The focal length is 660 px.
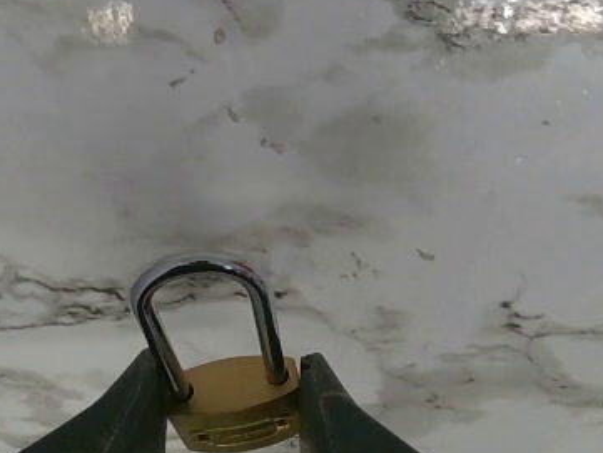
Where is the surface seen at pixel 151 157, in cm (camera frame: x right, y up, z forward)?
(-3.5, 1.6, 15.4)

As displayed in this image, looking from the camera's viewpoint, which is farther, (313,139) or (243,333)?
(243,333)

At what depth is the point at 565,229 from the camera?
177 mm

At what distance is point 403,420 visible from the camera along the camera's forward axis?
0.23 metres

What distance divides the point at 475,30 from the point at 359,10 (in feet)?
0.08

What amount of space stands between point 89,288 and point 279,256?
0.176 ft

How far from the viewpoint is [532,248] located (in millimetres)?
180

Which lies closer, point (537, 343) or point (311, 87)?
point (311, 87)

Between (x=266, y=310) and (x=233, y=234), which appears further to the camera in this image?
(x=233, y=234)

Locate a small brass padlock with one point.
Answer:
(234,413)

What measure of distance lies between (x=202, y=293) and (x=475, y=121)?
84 millimetres

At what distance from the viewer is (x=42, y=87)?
5.54 inches

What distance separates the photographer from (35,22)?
0.13 metres

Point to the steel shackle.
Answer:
[206, 274]

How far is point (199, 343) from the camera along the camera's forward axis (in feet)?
0.64

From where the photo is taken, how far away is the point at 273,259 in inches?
6.91

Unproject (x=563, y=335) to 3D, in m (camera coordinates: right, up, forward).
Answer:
(0.080, -0.034, 0.203)

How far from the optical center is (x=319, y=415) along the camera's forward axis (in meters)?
0.10
